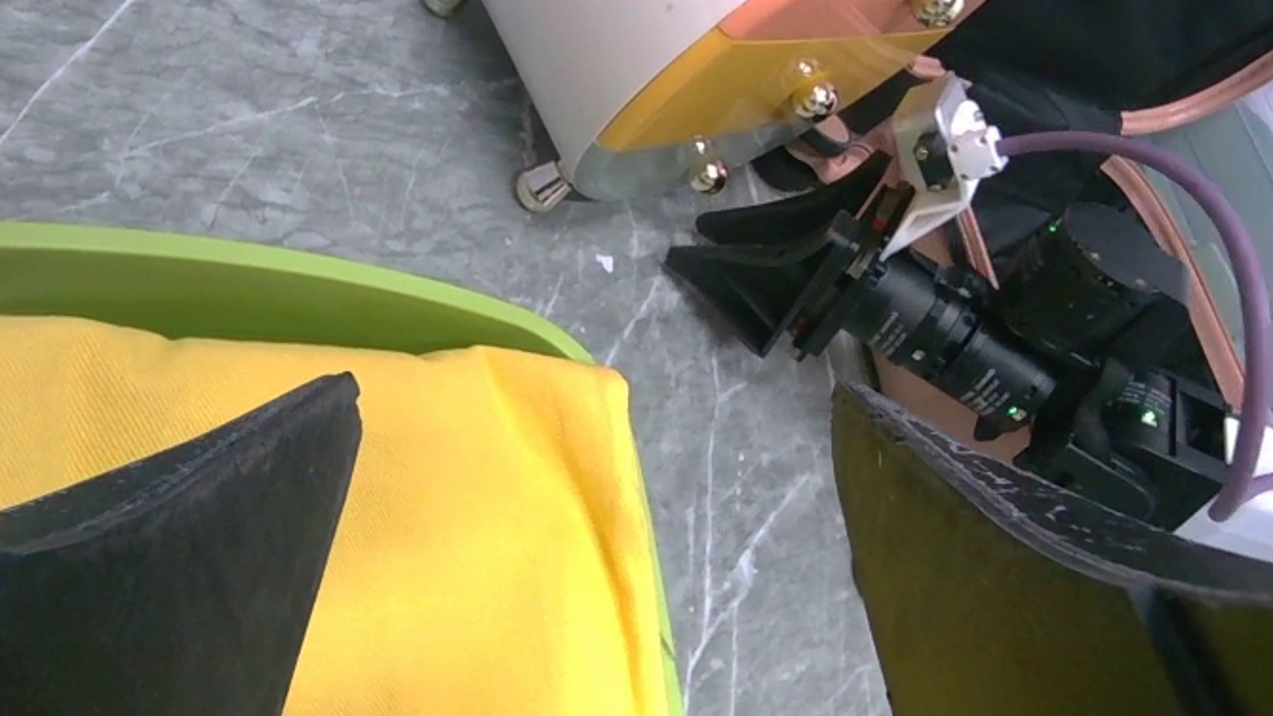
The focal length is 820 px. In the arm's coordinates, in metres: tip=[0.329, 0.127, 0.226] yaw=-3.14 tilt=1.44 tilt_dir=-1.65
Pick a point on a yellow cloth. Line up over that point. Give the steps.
Yellow cloth: at (391, 560)
Spot straight below the gripper: (278, 584)
Error right in the picture ≈ 0.014 m
Error up in the picture ≈ -0.004 m
Picture right, in the arm's axes = (cos(yaw), sin(yaw)) = (cos(-3.14), sin(-3.14)) = (-1.000, -0.002)
Picture up, in the arm's axes = (-sin(yaw), cos(yaw)) = (0.002, -1.000)
Move = error right × picture right + error up × picture up = 0.014 × (-1.000, -0.002) + (-0.004) × (0.002, -1.000) = (-0.014, 0.004) m
Target = tip + move = (0.329, 0.127) + (-0.014, 0.004) = (0.315, 0.131) m
Length of the move = √((-0.014)² + 0.004²) = 0.015 m
Already lined up (within 0.02 m)? 0.015 < 0.02, so yes
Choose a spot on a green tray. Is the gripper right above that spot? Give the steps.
Green tray: at (200, 265)
Spot straight below the gripper: (278, 584)
Error right in the picture ≈ -0.062 m
Error up in the picture ≈ 0.072 m
Picture right, in the arm's axes = (cos(yaw), sin(yaw)) = (cos(-3.14), sin(-3.14)) = (-1.000, -0.002)
Picture up, in the arm's axes = (-sin(yaw), cos(yaw)) = (0.002, -1.000)
Move = error right × picture right + error up × picture up = -0.062 × (-1.000, -0.002) + 0.072 × (0.002, -1.000) = (0.062, -0.072) m
Target = tip + move = (0.329, 0.127) + (0.062, -0.072) = (0.391, 0.055) m
Length of the move = √(0.062² + (-0.072)²) = 0.095 m
Lined up (within 0.02 m)? 0.095 ≥ 0.02, so no
